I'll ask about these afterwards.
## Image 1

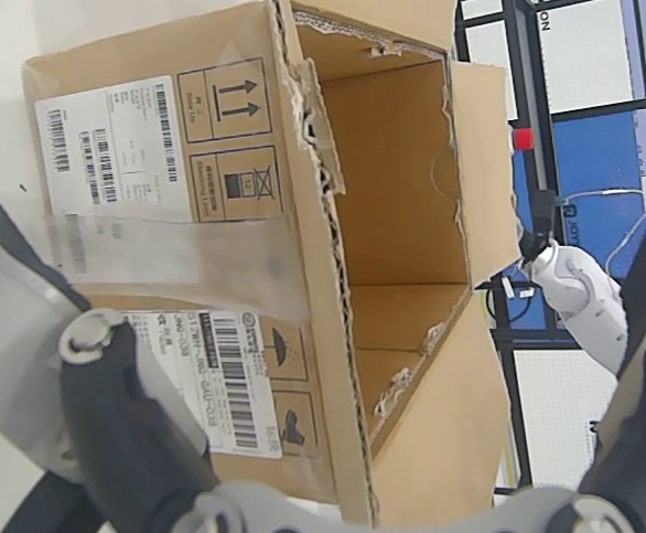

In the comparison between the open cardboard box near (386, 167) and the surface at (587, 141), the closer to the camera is the open cardboard box near (386, 167).
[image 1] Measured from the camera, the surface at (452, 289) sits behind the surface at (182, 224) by 239 millimeters.
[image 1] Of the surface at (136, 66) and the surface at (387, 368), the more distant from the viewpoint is the surface at (387, 368).
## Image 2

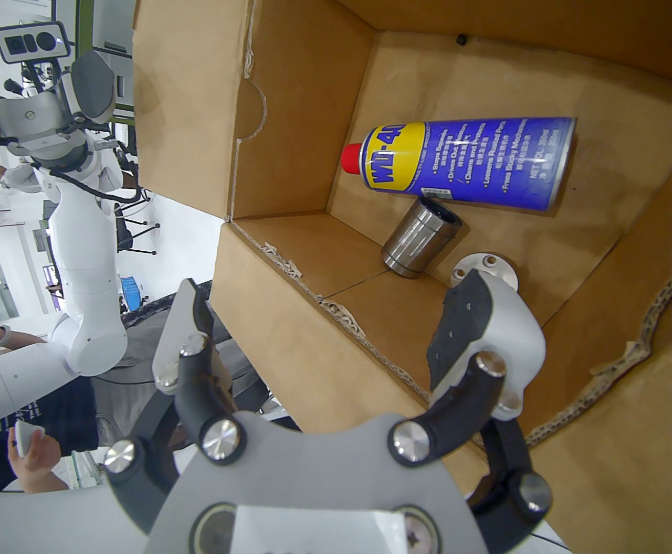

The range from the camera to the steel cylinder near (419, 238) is 242 millimeters.
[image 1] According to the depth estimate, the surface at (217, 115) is 240 millimeters from the camera.
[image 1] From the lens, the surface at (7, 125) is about 286 millimeters away.
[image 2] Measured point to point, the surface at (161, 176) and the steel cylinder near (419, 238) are 283 millimeters apart.
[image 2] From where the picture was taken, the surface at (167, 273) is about 2849 millimeters away.
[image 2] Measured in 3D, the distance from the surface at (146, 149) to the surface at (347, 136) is 232 millimeters.
